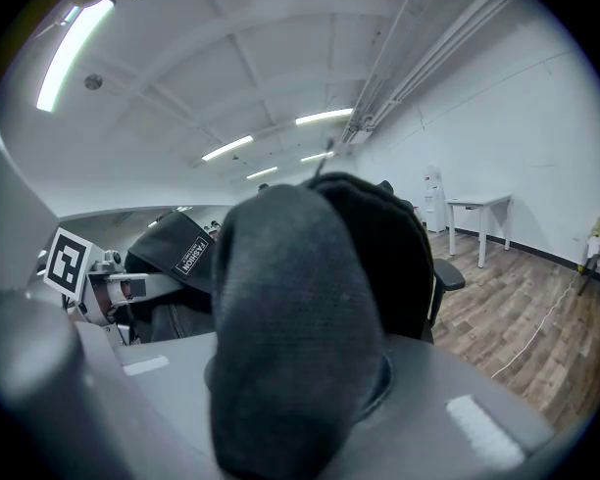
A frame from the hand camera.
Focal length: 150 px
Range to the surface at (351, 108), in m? 2.35 m
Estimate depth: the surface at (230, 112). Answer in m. 2.47 m
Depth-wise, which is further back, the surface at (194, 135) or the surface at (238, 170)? the surface at (238, 170)
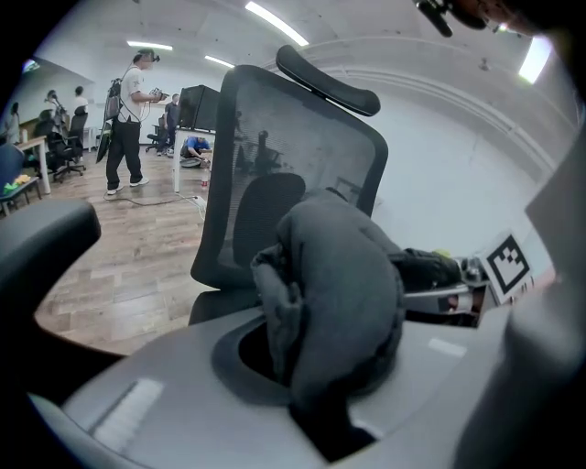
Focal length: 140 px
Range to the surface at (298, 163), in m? 0.29 m
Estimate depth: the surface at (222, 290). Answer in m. 0.32 m
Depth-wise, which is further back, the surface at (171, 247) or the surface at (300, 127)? the surface at (171, 247)
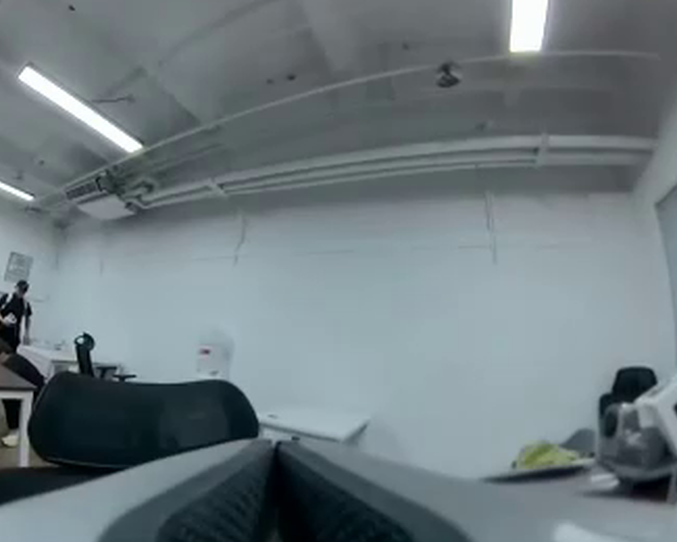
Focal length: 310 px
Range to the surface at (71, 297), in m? 3.98 m
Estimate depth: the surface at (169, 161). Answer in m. 3.36 m
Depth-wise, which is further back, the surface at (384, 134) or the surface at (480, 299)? the surface at (384, 134)
